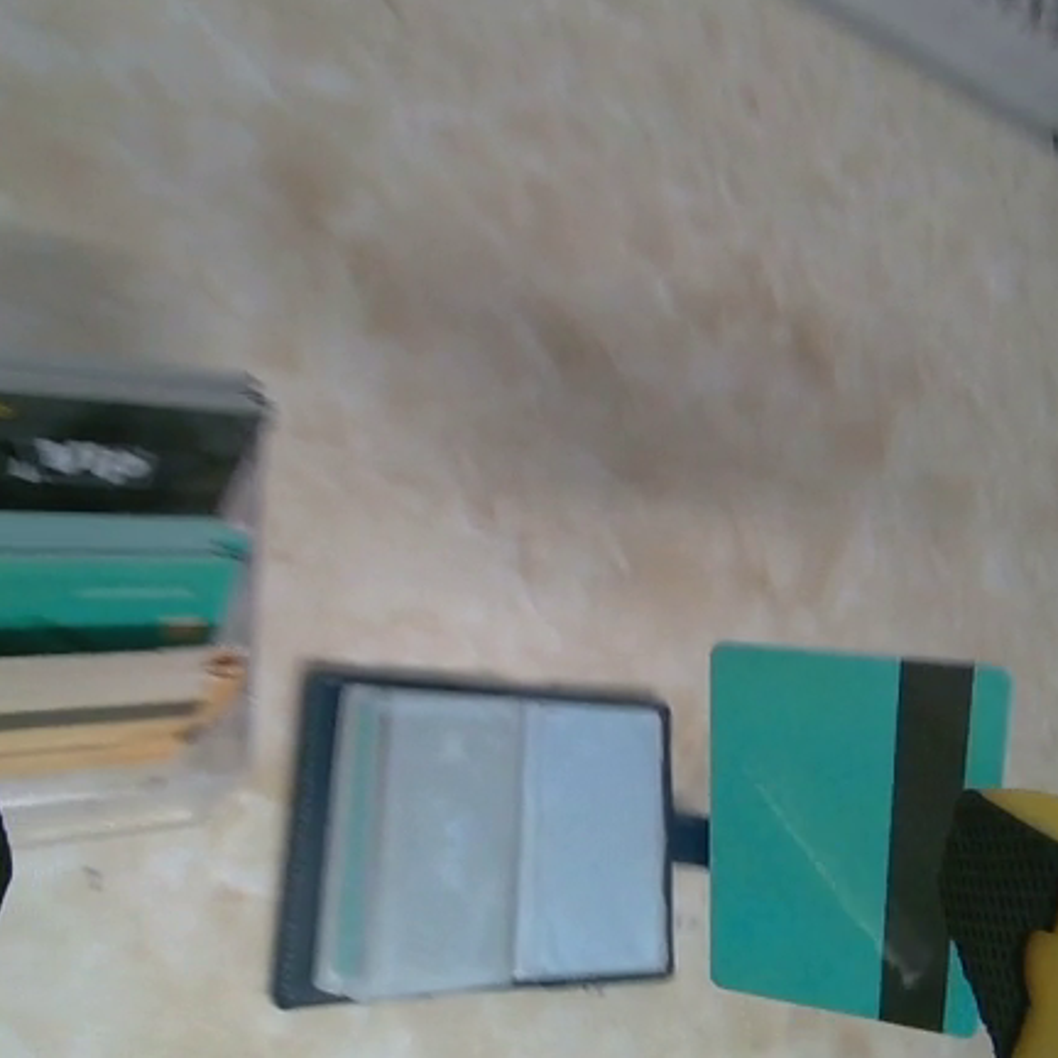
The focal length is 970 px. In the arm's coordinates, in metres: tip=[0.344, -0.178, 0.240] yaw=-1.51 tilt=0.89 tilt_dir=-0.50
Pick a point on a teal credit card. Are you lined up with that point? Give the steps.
Teal credit card: at (843, 753)
Where the gripper would land if it went straight down: (53, 767)
Gap right in the image: about 0.113 m
Gap up in the image: about 0.006 m
Image right, in the arm's axes = (cos(yaw), sin(yaw)) = (cos(-1.51), sin(-1.51)) = (0.061, -0.998)
Image up, in the arm's axes = (-sin(yaw), cos(yaw)) = (0.998, 0.061)
Move = gap right * image right + gap up * image up = 0.113 * (0.061, -0.998) + 0.006 * (0.998, 0.061) = (0.013, -0.112) m
Target = tip + move = (0.344, -0.178) + (0.013, -0.112) = (0.357, -0.290) m
Length of the move = sqrt(0.013^2 + (-0.112)^2) = 0.113 m
Lined up (within 0.02 m)? 0.113 >= 0.02, so no
